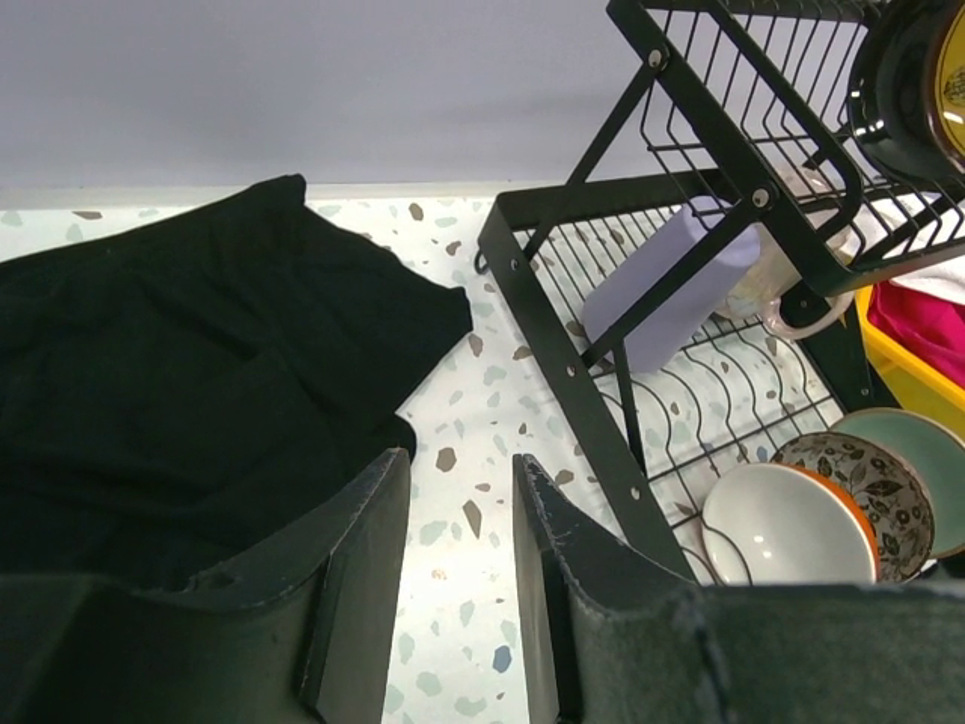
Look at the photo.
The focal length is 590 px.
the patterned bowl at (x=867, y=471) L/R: Right
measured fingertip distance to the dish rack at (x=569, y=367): 0.29 meters
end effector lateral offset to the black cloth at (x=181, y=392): Left 0.18 meters
